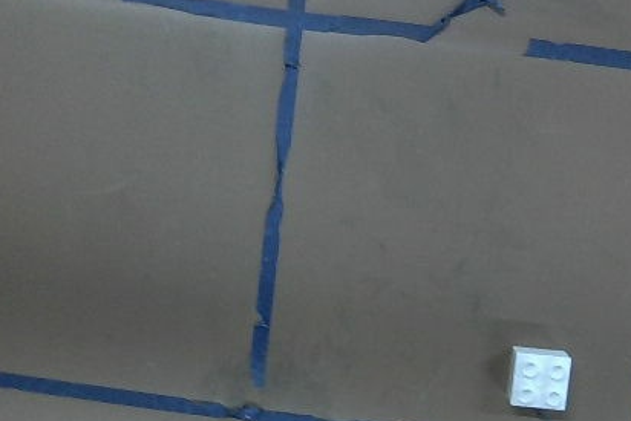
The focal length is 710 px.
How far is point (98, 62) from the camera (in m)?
0.416
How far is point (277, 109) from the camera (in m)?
0.416
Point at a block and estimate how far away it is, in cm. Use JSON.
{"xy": [538, 369], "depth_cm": 40.8}
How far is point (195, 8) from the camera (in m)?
0.410
